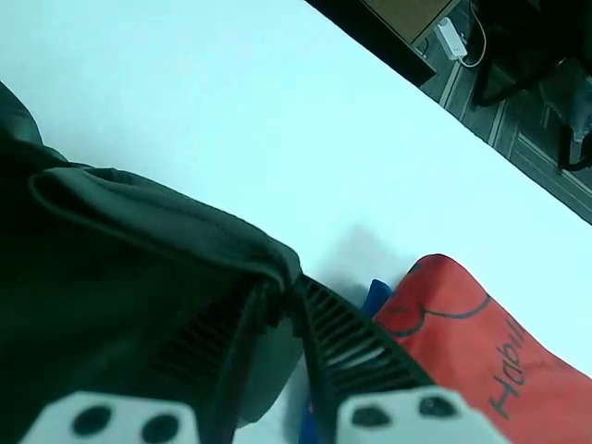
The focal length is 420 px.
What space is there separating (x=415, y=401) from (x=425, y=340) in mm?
144

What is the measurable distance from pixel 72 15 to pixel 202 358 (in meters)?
0.273

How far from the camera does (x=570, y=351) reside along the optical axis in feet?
1.143

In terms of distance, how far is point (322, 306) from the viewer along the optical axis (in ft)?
0.374

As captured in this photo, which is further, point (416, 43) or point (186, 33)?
point (416, 43)

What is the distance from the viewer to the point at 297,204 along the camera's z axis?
291mm

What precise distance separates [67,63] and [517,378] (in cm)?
32.0

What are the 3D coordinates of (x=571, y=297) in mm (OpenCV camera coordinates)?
(235, 66, 369)

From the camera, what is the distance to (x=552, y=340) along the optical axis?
1.128ft

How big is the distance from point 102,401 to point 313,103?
0.925 feet

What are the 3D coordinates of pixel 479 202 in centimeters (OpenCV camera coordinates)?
(15.1, -1.8, 36.2)

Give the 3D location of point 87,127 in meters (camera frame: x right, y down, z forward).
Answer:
(-0.131, -0.057, 0.252)

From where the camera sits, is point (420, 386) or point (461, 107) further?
point (461, 107)

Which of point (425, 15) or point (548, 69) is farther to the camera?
point (548, 69)

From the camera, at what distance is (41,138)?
0.781ft

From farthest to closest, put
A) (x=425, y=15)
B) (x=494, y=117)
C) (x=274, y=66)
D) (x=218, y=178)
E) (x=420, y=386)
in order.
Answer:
(x=494, y=117), (x=425, y=15), (x=274, y=66), (x=218, y=178), (x=420, y=386)

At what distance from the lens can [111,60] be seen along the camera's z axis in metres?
0.271

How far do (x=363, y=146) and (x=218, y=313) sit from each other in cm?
24.6

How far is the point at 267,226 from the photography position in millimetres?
277

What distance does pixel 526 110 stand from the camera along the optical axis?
5.536ft

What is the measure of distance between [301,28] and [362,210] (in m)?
0.161

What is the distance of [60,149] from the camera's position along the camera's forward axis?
242 millimetres

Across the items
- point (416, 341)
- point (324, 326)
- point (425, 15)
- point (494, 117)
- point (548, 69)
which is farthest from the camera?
point (494, 117)
